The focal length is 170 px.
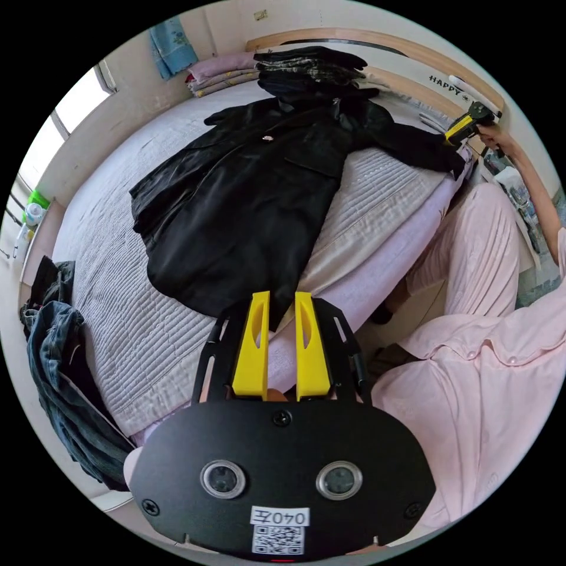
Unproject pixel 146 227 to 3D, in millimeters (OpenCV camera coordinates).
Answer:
(-240, -103, 212)

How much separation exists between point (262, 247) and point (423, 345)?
0.325 m

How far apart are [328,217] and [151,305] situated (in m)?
0.263

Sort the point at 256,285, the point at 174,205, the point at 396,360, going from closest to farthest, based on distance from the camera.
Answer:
the point at 256,285, the point at 174,205, the point at 396,360

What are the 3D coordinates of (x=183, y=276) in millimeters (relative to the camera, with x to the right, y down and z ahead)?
(-124, -14, 177)

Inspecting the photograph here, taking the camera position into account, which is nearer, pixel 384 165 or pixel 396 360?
pixel 384 165

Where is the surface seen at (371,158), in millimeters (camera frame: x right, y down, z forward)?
(161, -247, 236)

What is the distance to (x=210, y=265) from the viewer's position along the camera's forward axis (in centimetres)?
18.0

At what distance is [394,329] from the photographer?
0.628 meters

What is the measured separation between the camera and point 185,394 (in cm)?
15.1

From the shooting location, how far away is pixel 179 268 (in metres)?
0.178

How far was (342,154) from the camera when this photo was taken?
229 millimetres

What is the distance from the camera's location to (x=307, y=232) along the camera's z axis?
18.7 centimetres

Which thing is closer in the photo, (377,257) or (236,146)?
(377,257)

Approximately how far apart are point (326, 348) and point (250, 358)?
0.123 feet

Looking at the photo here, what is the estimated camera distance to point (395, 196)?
20.9cm

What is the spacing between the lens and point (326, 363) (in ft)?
0.235

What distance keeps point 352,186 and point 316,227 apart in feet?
0.361

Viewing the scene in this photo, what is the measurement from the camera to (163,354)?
16.4cm

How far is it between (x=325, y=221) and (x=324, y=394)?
193 millimetres

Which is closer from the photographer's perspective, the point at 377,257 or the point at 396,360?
the point at 377,257

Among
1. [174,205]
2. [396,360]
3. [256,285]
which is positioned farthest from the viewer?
[396,360]

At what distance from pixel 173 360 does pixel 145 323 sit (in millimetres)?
68
